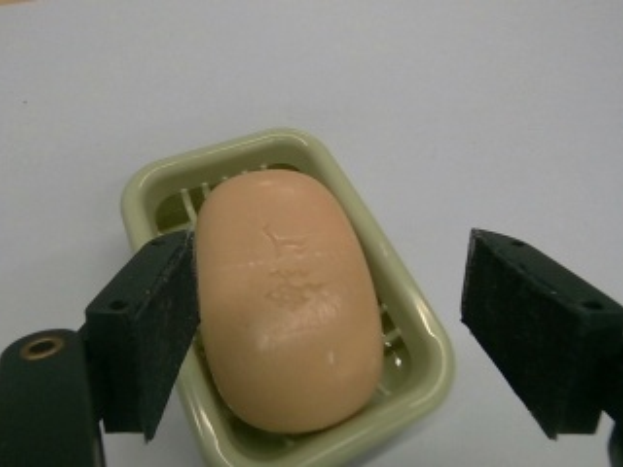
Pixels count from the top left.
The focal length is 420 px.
How far is the peach-coloured oval soap bar at pixel (291, 292) from where the picture was taken? (Unit: cm) Just the number.
12.1
how far is it the peach-coloured oval soap bar at pixel (291, 292) to the surface at (586, 84)
(Unit: cm) Just the number.
25.0
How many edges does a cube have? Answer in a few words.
12 edges
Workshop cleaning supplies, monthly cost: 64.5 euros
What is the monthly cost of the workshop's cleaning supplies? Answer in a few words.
64.5 euros
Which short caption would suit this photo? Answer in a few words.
Bar of soap in its dish
Depth estimate for the pale green soap dish at pixel (423, 337), please. (Unit: cm) Just the number.
14.2
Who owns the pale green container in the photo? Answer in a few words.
Can't tell from the photo
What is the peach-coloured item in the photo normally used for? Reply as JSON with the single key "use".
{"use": "washing hands or body"}
